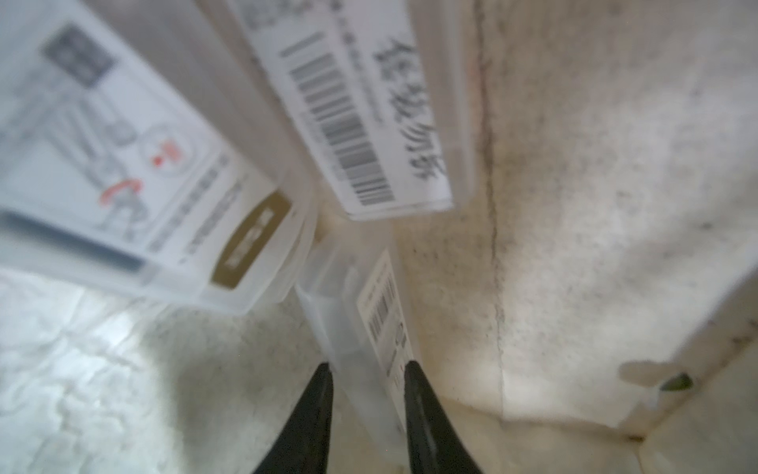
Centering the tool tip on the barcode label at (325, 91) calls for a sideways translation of 0.010 m left.
